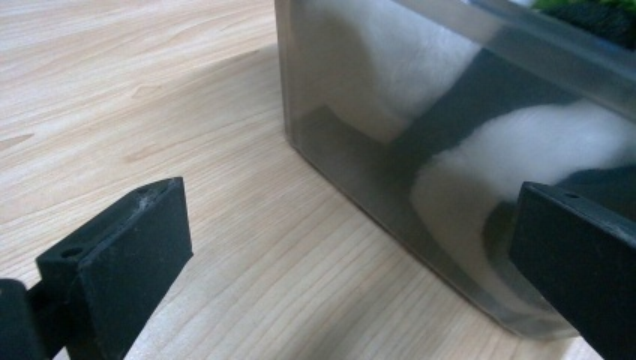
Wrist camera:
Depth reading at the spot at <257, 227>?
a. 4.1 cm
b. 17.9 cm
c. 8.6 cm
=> b
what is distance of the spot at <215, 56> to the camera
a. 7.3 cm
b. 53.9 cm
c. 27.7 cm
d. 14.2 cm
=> c
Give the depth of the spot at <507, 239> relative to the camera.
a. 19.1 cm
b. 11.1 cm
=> b
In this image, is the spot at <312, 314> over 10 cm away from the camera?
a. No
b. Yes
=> b
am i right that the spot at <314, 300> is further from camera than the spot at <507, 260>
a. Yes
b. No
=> a
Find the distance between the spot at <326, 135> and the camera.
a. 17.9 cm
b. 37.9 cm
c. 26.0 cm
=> a
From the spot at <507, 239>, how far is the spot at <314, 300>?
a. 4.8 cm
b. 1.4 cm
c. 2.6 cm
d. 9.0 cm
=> d
